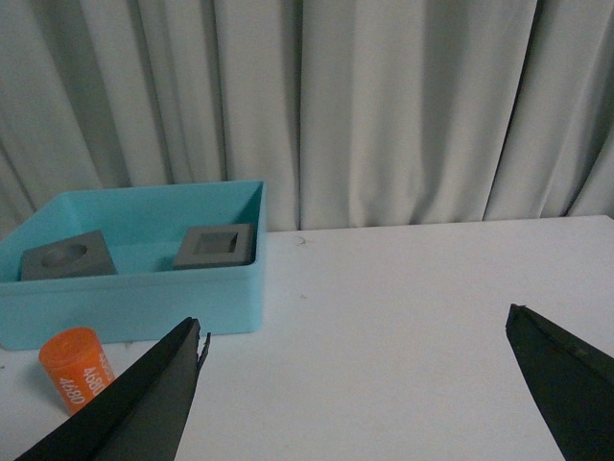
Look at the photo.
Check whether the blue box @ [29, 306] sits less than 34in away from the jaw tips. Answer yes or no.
Yes
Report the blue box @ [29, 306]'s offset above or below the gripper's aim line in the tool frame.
Down by 7.9in
